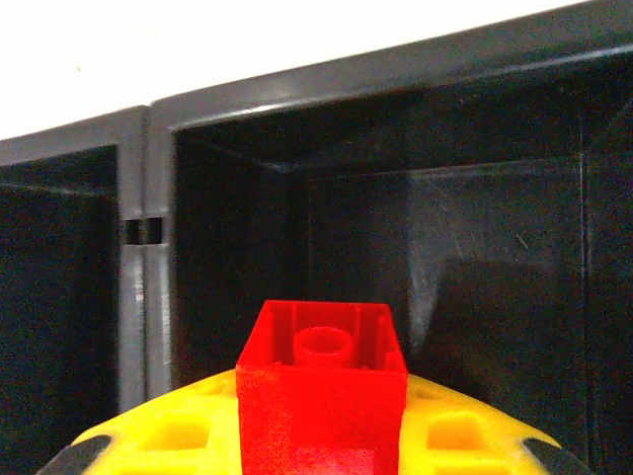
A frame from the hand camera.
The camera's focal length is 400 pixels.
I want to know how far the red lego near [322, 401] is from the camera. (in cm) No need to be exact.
Around 7cm
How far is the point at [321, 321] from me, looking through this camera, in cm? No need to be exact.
Around 9cm
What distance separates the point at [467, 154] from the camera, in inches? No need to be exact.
Around 5in
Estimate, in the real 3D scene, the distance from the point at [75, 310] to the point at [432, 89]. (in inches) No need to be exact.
Around 8in
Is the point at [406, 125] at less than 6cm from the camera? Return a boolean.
False
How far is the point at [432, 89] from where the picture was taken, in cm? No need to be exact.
Around 8cm
